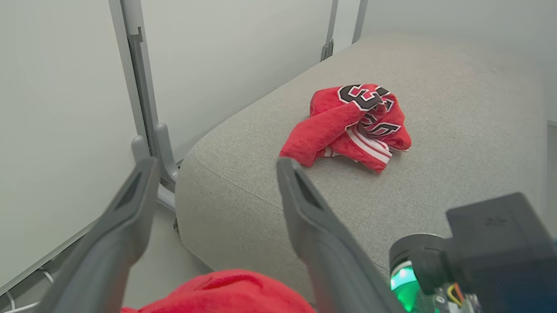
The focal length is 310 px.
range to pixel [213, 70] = 35.7 inches
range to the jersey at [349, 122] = 17.8 inches
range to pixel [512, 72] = 34.9 inches
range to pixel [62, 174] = 23.6 inches
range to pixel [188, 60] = 31.7 inches
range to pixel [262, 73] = 45.6 inches
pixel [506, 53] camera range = 40.8 inches
